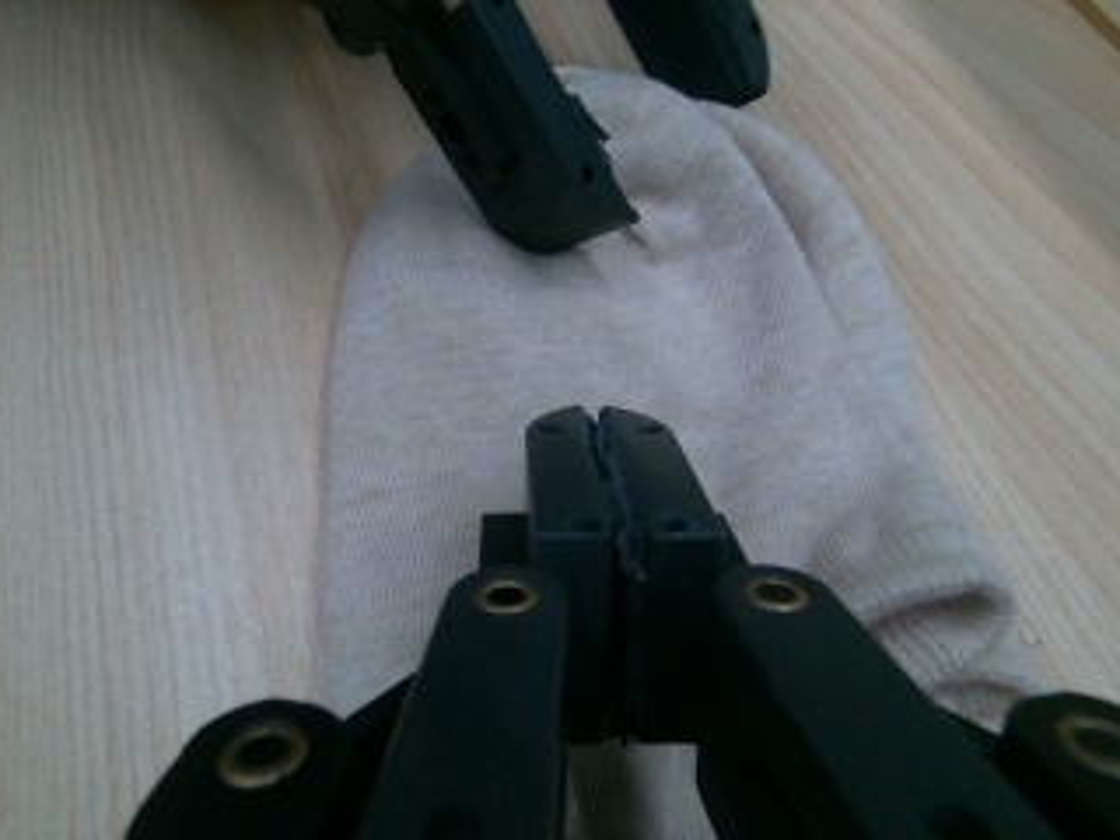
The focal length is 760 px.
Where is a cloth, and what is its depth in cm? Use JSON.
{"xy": [715, 323], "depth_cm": 11.8}
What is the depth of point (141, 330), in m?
0.13
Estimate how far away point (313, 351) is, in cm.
13.0
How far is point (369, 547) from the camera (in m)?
0.11
